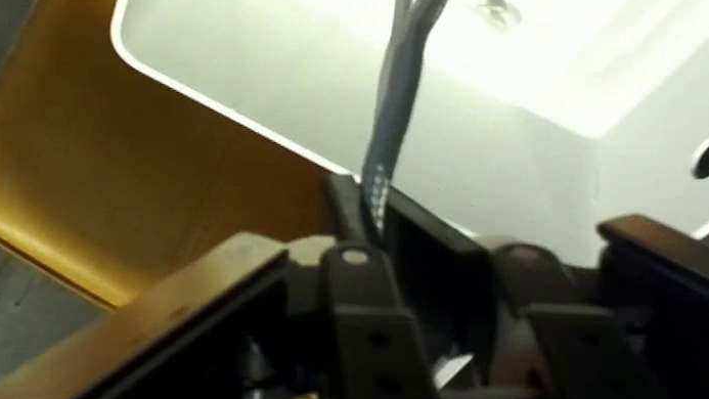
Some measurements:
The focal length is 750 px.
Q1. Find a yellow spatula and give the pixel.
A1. no yellow spatula visible

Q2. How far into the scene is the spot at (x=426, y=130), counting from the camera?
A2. 57.8 centimetres

